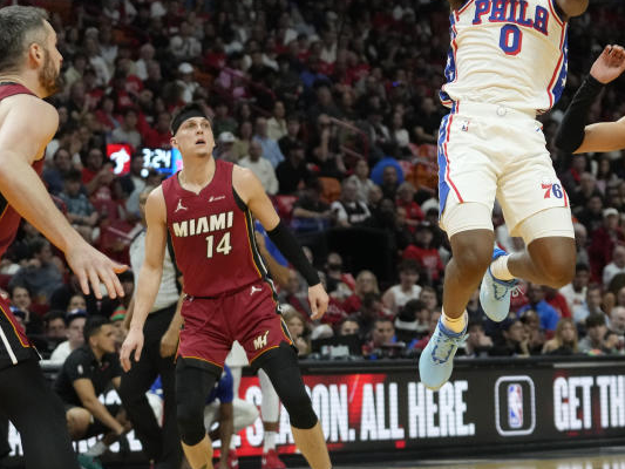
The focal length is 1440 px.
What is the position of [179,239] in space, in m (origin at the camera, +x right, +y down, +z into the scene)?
(-0.74, 0.03, 8.04)

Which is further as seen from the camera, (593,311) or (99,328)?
(593,311)

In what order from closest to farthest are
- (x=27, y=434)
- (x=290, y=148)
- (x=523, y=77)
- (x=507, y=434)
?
(x=27, y=434) < (x=523, y=77) < (x=507, y=434) < (x=290, y=148)

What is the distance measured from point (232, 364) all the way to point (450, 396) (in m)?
2.73

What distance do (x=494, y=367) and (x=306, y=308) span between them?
2.32m

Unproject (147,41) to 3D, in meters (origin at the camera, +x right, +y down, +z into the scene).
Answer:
(-2.19, -2.56, 19.14)

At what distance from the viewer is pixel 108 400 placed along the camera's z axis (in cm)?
1206

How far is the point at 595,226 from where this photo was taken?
18.8 m

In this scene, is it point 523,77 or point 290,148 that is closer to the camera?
point 523,77

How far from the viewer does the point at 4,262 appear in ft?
46.3

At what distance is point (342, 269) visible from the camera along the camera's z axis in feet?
54.4

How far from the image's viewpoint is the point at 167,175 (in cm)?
1546

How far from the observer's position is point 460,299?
7056mm

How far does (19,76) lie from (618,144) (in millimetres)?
3199

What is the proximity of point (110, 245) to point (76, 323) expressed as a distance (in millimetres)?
2368

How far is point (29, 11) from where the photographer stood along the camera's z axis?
5167 millimetres

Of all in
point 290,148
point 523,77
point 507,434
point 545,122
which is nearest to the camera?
point 523,77

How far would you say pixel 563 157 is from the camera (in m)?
20.0

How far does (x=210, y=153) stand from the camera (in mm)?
8161

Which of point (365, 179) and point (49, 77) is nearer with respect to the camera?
point (49, 77)

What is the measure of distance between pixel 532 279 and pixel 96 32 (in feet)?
37.3

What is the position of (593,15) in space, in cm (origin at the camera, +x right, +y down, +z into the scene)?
(534, -415, 2698)

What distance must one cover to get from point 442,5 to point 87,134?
1092 cm
